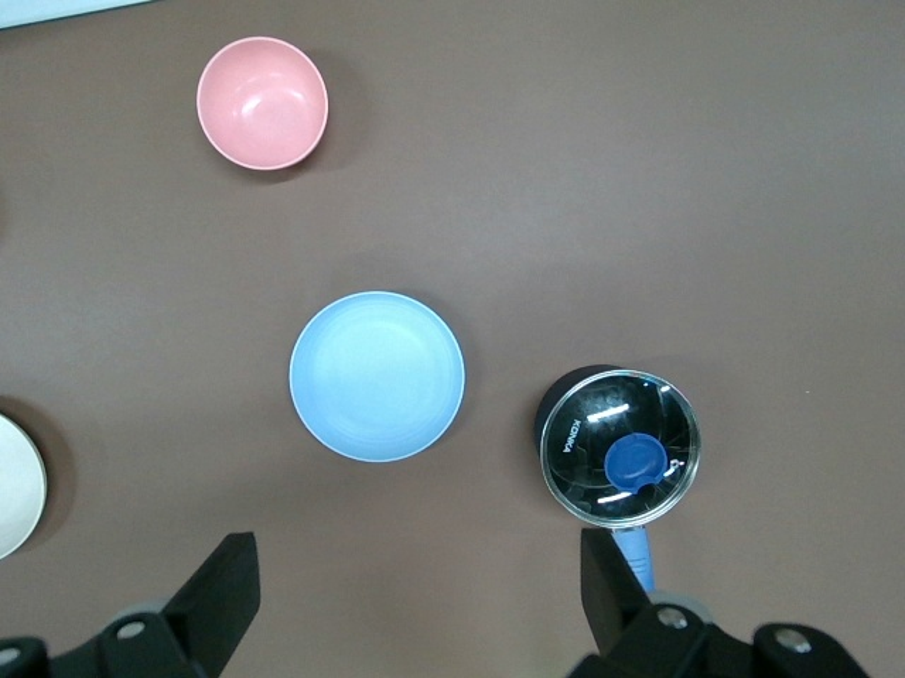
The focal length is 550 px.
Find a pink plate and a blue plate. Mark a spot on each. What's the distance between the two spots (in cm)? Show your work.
Pink plate: pixel (262, 92), depth ≈ 60.7 cm
Blue plate: pixel (375, 366), depth ≈ 64.8 cm
Offset in the image plane ≈ 33.1 cm
Depth offset = 64.8 - 60.7 = 4.1 cm
Total distance = sqrt(offset in the image plane^2 + depth offset^2) = sqrt(33.1^2 + 4.1^2) = 33.4 cm
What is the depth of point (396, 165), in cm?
63.0
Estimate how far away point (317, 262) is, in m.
0.640
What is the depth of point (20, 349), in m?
0.641
